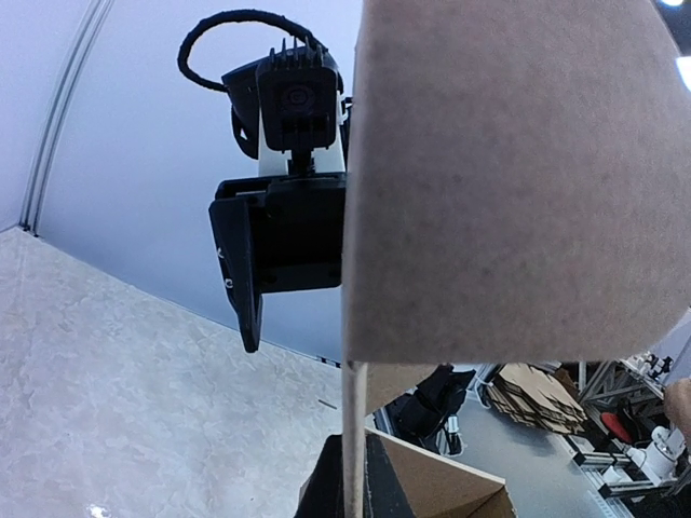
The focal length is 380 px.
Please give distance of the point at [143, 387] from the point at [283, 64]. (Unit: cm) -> 40.3 centimeters
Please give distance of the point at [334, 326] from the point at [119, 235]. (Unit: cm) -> 44.4 centimeters
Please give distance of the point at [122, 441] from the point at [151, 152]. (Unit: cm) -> 47.2 centimeters
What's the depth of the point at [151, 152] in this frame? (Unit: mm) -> 582 millimeters
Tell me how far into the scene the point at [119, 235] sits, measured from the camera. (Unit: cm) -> 61.7 centimeters
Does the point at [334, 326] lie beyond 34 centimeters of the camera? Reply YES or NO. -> YES
